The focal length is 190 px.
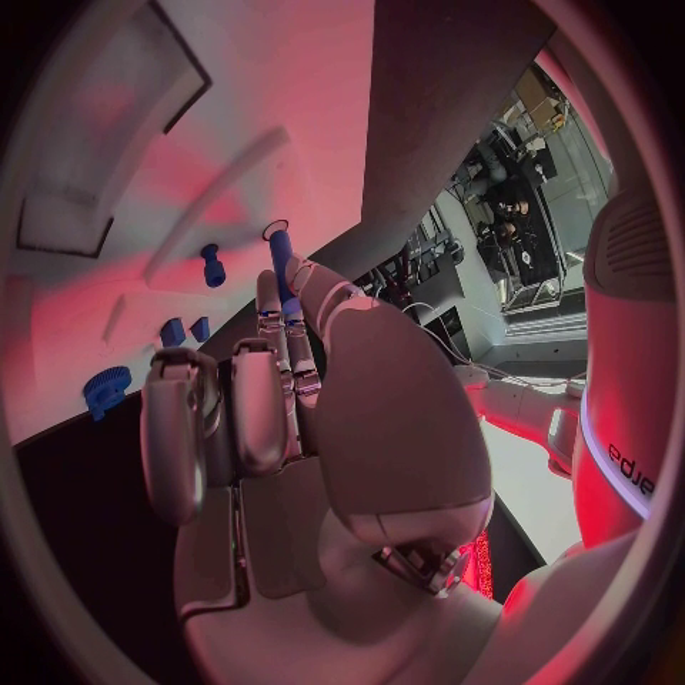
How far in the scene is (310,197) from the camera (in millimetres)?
129

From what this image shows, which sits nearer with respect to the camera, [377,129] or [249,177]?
[249,177]

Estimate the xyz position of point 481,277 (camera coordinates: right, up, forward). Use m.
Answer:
(2.534, 0.911, 2.742)

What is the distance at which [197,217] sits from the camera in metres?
0.078

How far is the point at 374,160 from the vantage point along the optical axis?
13.0 cm

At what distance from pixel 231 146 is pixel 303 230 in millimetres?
106

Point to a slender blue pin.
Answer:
(281, 261)

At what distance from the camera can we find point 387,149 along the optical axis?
0.405ft

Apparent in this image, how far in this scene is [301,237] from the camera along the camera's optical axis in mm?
175

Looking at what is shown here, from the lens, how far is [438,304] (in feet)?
4.709

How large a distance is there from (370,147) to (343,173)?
0.026 m

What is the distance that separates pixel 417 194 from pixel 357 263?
206 millimetres

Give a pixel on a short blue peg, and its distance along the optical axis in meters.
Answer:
[213, 266], 0.099 meters

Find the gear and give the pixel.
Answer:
[106,388]

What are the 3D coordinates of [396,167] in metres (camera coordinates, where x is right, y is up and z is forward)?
(0.058, 0.138, 0.155)

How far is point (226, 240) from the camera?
0.107m

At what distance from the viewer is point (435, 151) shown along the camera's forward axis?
0.497ft

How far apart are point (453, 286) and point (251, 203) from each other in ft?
5.473

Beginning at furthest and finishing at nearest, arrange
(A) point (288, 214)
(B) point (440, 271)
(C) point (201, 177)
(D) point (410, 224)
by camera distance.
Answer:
(B) point (440, 271) → (D) point (410, 224) → (A) point (288, 214) → (C) point (201, 177)

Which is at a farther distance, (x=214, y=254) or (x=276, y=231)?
(x=276, y=231)
